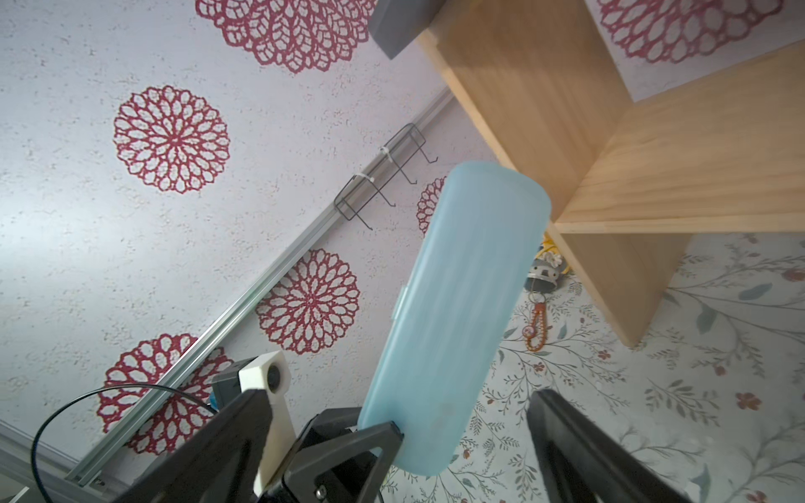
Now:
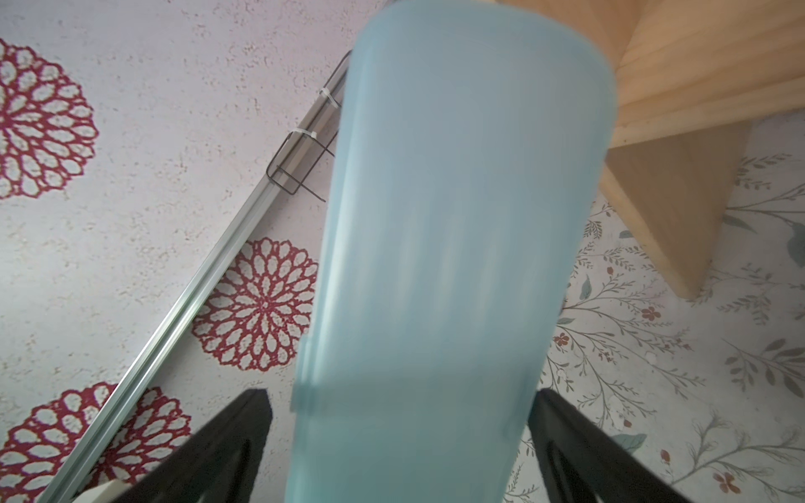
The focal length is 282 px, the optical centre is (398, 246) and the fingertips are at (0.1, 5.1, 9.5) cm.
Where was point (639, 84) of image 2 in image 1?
[584, 201]
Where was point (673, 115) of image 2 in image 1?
[593, 223]
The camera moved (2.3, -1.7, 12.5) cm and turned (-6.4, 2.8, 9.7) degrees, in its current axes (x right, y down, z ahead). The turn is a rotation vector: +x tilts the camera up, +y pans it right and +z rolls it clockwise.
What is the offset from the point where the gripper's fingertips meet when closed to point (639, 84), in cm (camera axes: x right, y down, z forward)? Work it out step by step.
Same point in image 1: (584, 201)
Lens distortion: small
Corrected for the turn = (584, 201) rotated by (6.4, -2.8, -9.7) degrees = (557, 140)
Parallax in x = 557 - 639 = -82 px
Pixels from centre = 557 - 398 = 159 px
Depth = (focal length * move right - pixels from centre * move ahead) / parallax = (282 * 2.3 - 159 * 12.5) / (-82) = (648.6 - 1987.5) / (-82) = -1338.9 / (-82) = 16.3 cm
Right of the camera ≈ 14.0 cm
Down from the camera ≈ -8.7 cm
From the fingertips = (right, down, depth) - fingertips = (14.0, -8.7, 16.3) - (0.1, 5.1, 9.5) = (13.9, -13.8, 6.8) cm
Between the fingers? no
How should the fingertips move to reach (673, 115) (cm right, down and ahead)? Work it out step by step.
Same point in image 1: (593, 223)
Lens distortion: small
Corrected for the turn = (593, 223) rotated by (6.4, -2.8, -9.7) degrees = (568, 161)
Parallax in x = 568 - 673 = -105 px
Pixels from centre = 568 - 398 = 170 px
Depth = (focal length * move right - pixels from centre * move ahead) / parallax = (282 * 2.3 - 170 * 12.5) / (-105) = (648.6 - 2125) / (-105) = -1476.4 / (-105) = 14.1 cm
Right of the camera ≈ 13.8 cm
Down from the camera ≈ -6.1 cm
From the fingertips = (right, down, depth) - fingertips = (13.8, -6.1, 14.1) - (0.1, 5.1, 9.5) = (13.7, -11.2, 4.6) cm
Between the fingers? no
